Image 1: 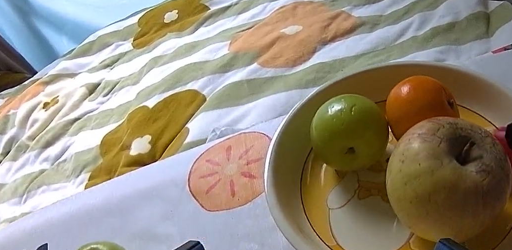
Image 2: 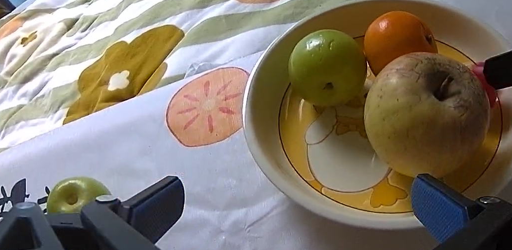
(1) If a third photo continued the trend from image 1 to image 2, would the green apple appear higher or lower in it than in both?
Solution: higher
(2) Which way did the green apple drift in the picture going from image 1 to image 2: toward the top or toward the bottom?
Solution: toward the top
